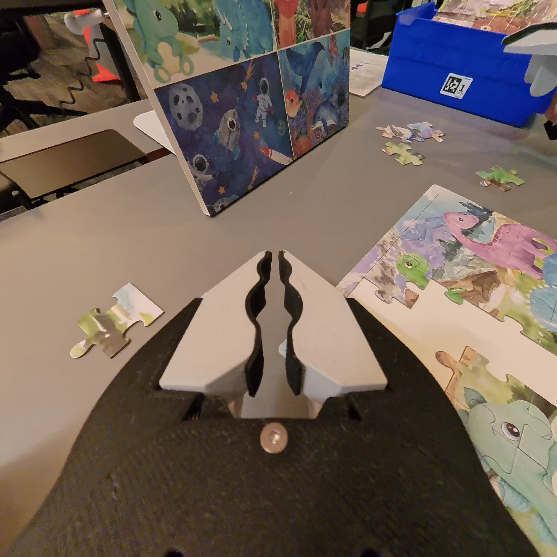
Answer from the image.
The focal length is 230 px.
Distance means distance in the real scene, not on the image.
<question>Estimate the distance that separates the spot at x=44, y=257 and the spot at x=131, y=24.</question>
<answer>19.9 centimetres</answer>
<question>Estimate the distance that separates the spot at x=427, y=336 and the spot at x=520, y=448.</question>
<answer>8.1 centimetres</answer>
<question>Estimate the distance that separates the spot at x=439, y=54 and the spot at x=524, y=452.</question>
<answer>57.7 centimetres</answer>
